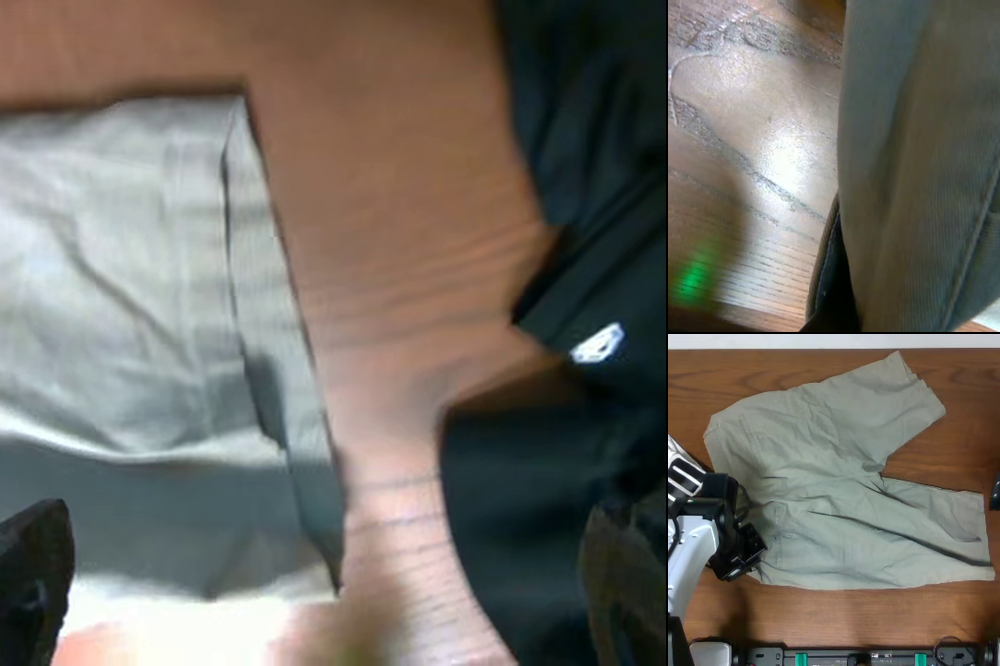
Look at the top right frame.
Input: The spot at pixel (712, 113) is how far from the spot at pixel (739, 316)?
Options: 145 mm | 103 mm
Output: 145 mm
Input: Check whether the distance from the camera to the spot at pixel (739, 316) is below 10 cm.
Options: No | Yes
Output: No
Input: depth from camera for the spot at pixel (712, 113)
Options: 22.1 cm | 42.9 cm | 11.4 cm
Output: 11.4 cm
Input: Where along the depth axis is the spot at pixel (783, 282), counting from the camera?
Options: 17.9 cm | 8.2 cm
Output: 17.9 cm
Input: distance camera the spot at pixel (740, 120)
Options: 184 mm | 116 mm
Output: 116 mm
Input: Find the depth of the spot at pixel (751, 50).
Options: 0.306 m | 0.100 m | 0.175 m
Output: 0.100 m
